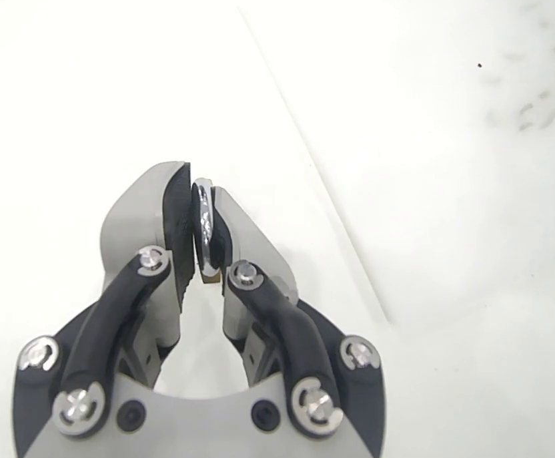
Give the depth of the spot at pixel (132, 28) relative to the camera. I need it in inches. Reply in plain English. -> The spot at pixel (132, 28) sits about 6.6 inches away.
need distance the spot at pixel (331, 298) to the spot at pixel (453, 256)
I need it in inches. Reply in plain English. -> 2.5 inches
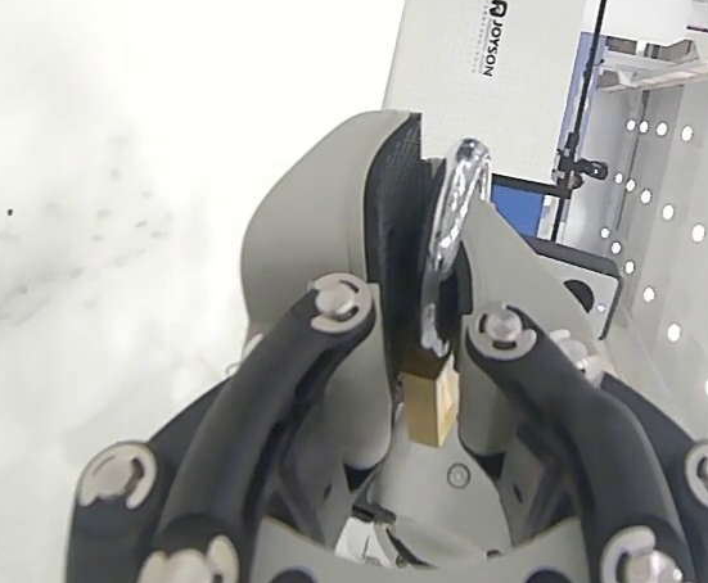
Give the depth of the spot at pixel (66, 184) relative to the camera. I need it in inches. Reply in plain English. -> The spot at pixel (66, 184) sits about 9.1 inches away.
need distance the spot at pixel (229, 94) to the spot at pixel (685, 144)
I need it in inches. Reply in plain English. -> 291.7 inches
